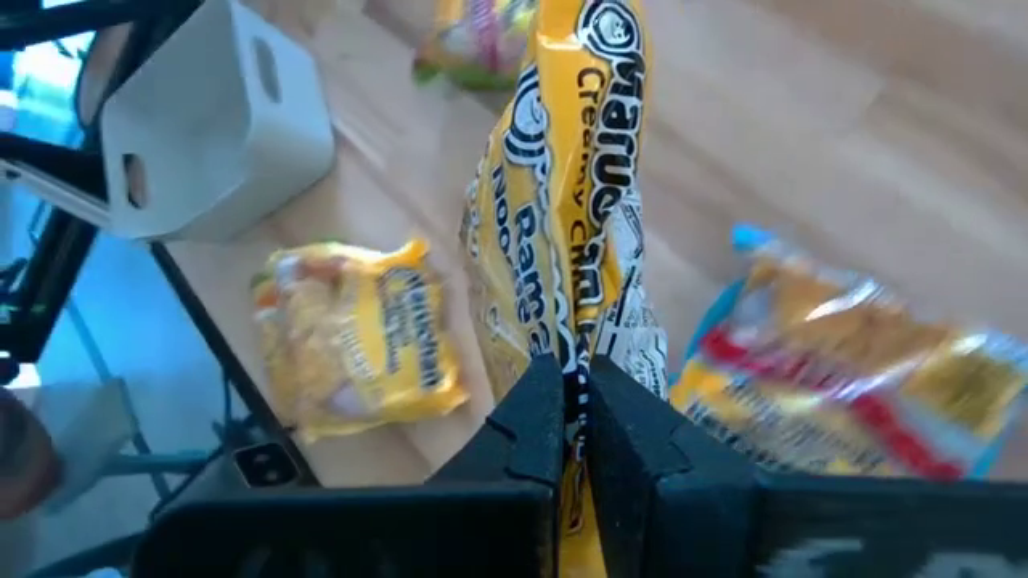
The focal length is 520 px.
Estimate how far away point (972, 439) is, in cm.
20.5
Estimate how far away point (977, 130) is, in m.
0.237
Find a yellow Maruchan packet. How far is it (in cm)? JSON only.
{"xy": [347, 299], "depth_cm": 35.5}
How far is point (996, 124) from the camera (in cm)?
23.4
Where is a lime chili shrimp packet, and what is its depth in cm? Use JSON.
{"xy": [837, 382], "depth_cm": 22.7}
